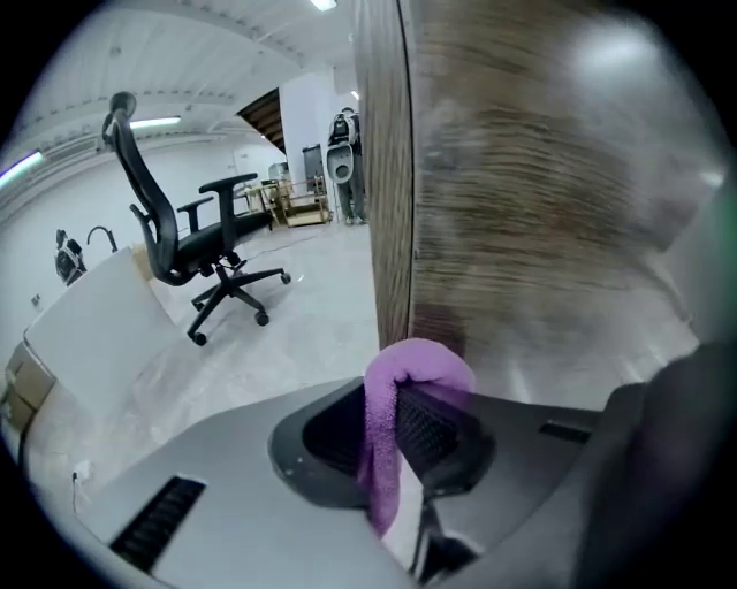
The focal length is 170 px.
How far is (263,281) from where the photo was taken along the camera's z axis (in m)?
1.130

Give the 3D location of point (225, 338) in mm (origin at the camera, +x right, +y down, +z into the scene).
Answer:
(-697, 220, 672)

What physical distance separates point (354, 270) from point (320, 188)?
2.421 meters

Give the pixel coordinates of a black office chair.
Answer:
[184,249]

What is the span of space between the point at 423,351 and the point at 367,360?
20.43 inches

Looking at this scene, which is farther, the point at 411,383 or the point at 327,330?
the point at 327,330

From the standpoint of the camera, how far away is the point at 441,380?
0.280 feet

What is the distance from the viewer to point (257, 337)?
0.675 metres

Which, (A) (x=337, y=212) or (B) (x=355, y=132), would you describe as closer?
(B) (x=355, y=132)

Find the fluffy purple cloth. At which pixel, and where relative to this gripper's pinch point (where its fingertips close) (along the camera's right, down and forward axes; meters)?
(403, 374), offset (0.009, -0.010, -0.023)

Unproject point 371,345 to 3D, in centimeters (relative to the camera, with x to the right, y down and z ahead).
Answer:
(0.0, 19.4, 61.9)

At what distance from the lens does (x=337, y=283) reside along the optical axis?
3.301 feet

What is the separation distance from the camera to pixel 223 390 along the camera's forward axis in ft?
1.512

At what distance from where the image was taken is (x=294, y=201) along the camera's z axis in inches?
109.51

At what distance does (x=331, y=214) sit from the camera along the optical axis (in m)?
2.631

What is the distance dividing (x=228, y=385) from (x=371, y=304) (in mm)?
681

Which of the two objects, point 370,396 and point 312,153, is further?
point 312,153

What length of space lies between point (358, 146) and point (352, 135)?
14.5 cm

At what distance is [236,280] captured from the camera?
32.21 inches
